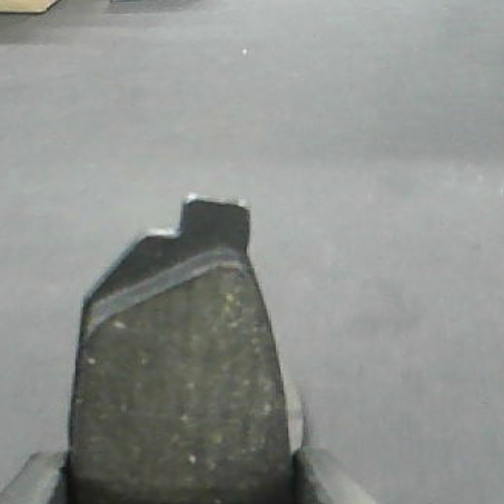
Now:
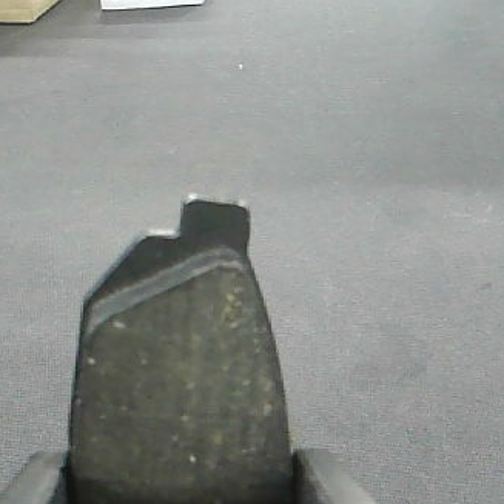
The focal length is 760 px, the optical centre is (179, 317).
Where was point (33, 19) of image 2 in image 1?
[43, 8]
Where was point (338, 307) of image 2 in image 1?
[338, 267]
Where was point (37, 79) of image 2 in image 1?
[49, 64]
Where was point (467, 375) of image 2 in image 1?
[458, 325]
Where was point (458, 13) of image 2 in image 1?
[453, 1]
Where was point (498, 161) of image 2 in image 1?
[489, 136]
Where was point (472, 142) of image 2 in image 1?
[465, 120]
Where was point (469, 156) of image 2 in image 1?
[462, 132]
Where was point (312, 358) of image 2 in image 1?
[314, 312]
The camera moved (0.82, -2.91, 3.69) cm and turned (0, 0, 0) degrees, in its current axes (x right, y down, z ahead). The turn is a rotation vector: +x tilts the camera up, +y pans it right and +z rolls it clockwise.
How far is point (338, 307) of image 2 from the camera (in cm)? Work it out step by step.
Match in image 1: (338, 267)
Lens distortion: small
With the camera's turn undone = (338, 267) rotated by (0, 0, 0) degrees = (338, 267)
Shift in y = 267 - 307 = -40 px
Pixels from centre = 267 - 317 = -50 px
Depth = (focal length * move down - pixels from centre * move ahead) / shift = (760 * (-2.91) - (-50) * 3.69) / (-40) = (-2211.6 - (-184.5)) / (-40) = -2027.1 / (-40) = 50.7 cm
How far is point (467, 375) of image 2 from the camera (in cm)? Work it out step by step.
Match in image 1: (458, 325)
Lens distortion: small
With the camera's turn undone = (458, 325) rotated by (0, 0, 0) degrees = (458, 325)
Shift in y = 325 - 375 = -50 px
Pixels from centre = 325 - 317 = 8 px
Depth = (focal length * move down - pixels from centre * move ahead) / shift = (760 * (-2.91) - 8 * 3.69) / (-50) = (-2211.6 - 29.52) / (-50) = -2241.12 / (-50) = 44.8 cm
